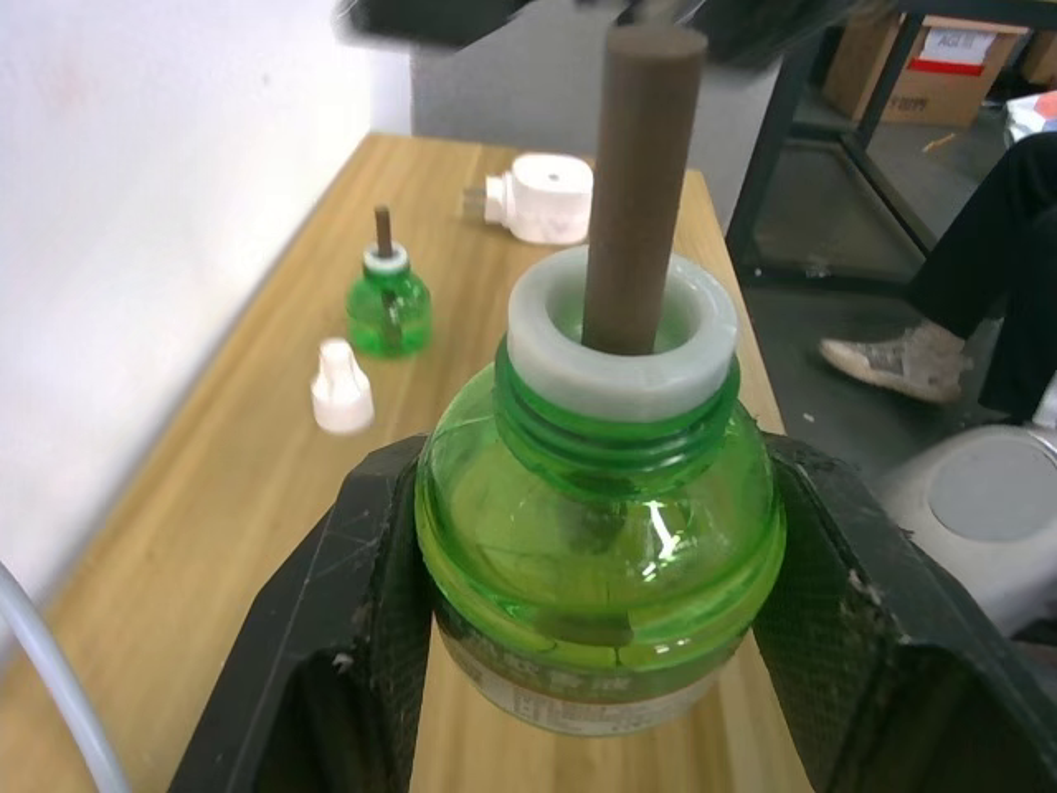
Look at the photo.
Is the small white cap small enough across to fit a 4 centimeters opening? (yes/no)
yes
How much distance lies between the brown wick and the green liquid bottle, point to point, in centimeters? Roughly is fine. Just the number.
4
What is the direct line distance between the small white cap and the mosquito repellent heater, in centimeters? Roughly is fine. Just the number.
20
